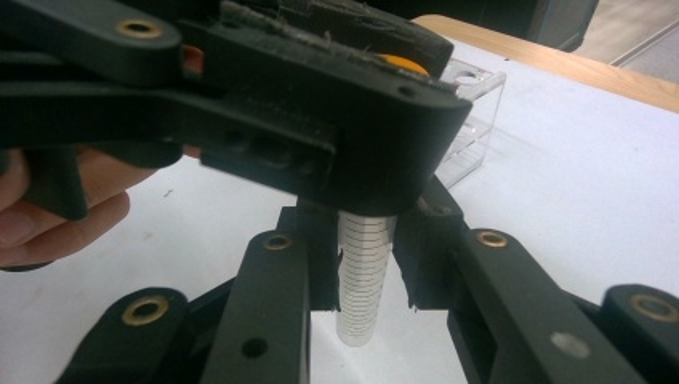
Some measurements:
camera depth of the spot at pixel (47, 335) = 18.9 cm
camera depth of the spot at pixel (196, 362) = 6.5 cm
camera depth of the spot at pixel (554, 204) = 23.2 cm
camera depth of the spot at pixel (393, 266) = 20.8 cm
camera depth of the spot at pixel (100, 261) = 22.4 cm
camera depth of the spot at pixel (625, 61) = 171.6 cm
